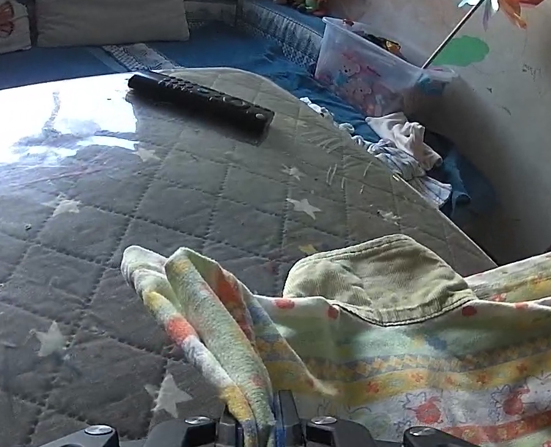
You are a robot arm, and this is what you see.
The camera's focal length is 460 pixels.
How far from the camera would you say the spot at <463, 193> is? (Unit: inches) Roughly 46.8 inches.
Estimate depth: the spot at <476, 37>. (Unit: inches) That's 47.3 inches.
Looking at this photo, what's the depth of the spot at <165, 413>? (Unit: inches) It's roughly 8.4 inches from the lens.
